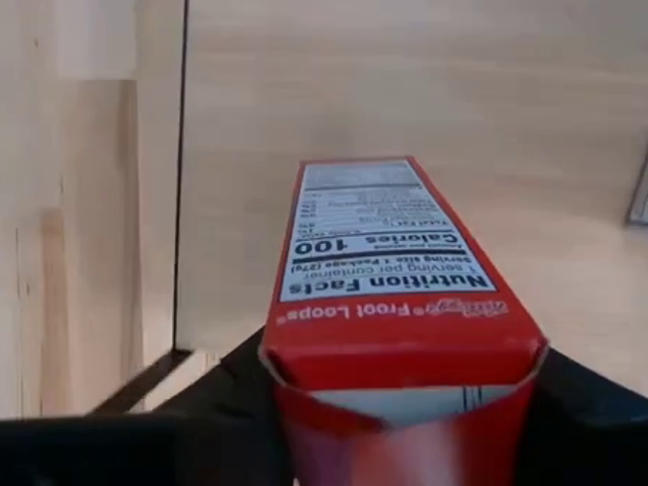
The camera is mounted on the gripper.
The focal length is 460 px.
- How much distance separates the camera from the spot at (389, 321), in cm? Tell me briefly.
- The spot at (389, 321) has a depth from the camera of 7.0 centimetres.
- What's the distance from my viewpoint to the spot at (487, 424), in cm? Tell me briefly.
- Seen from the camera, the spot at (487, 424) lies at a depth of 6.7 centimetres.
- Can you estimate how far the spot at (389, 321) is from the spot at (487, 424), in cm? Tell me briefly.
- From the spot at (487, 424) to the spot at (389, 321) it is 2.1 centimetres.
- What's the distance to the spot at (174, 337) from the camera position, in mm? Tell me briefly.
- The camera is separated from the spot at (174, 337) by 213 millimetres.
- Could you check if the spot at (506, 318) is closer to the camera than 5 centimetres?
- no
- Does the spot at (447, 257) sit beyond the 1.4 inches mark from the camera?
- yes
